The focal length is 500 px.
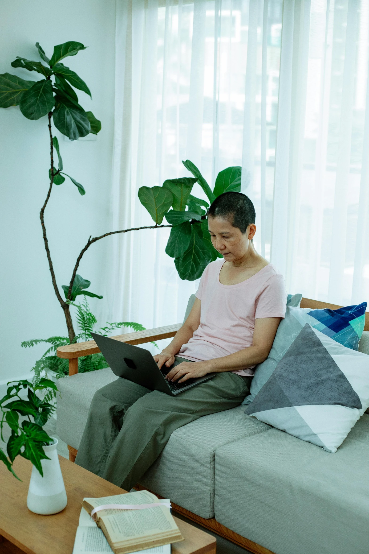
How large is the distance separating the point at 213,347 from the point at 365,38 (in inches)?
60.7

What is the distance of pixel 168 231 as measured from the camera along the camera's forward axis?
3.24 metres

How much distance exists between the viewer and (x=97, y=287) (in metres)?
3.66

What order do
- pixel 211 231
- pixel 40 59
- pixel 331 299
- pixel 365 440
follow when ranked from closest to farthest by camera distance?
pixel 365 440 < pixel 211 231 < pixel 331 299 < pixel 40 59

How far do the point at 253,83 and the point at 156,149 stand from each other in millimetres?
845

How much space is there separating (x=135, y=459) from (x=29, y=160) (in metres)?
2.11

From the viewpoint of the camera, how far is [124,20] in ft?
11.0

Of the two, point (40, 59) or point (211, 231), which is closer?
point (211, 231)

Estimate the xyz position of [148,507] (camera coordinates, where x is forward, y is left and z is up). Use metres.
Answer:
(1.18, 0.08, -0.54)

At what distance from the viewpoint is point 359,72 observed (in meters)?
2.28

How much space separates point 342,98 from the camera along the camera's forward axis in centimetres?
232

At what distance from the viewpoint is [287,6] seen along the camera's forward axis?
2.49m

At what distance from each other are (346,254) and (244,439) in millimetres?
1147

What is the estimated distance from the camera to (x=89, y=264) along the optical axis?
3.58 m

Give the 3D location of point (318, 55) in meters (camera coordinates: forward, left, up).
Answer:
(2.41, -0.64, 1.06)

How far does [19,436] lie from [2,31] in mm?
2605

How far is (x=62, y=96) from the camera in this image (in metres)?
2.81

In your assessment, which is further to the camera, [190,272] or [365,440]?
[190,272]

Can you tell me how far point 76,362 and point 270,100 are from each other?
1.64 meters

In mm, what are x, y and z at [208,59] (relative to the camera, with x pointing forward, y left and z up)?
(2928, -143, 1272)

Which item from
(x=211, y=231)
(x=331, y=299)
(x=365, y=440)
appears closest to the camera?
(x=365, y=440)

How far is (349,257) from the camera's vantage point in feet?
7.83

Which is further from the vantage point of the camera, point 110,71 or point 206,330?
point 110,71
